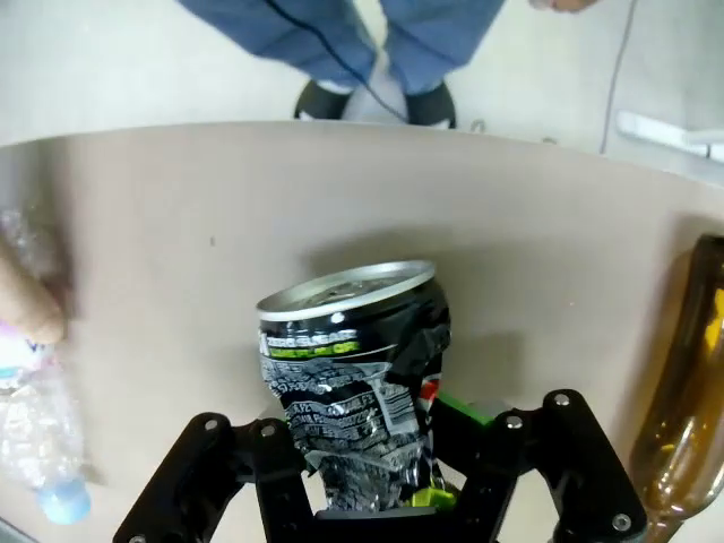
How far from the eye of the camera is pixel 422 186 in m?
0.143

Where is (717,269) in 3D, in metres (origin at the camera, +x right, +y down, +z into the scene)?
(0.135, -0.004, 0.115)

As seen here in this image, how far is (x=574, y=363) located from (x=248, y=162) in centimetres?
15.1

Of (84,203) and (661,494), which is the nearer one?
(661,494)

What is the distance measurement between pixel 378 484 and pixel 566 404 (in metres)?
0.056

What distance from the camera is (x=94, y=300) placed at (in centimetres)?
16.4

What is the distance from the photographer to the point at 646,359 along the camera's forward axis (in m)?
0.149

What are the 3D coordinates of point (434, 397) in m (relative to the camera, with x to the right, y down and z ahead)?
(0.021, 0.034, 0.113)

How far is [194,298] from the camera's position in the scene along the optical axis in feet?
0.522

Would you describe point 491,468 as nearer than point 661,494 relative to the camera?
Yes

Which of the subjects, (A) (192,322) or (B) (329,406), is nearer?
(B) (329,406)

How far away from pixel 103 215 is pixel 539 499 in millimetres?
240

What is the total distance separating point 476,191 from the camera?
14.2 centimetres

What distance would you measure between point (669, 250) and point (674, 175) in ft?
0.103

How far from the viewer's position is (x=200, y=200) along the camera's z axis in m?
0.151

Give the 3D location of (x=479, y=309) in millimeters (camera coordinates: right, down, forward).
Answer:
(44, 11, 151)

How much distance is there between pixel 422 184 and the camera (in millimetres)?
143

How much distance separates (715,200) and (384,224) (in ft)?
0.492

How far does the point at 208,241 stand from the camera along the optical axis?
0.504 feet

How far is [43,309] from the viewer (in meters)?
0.140

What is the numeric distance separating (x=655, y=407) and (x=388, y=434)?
0.411ft

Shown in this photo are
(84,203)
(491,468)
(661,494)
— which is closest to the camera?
(491,468)

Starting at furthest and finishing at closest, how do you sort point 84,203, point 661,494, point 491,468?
point 84,203, point 661,494, point 491,468
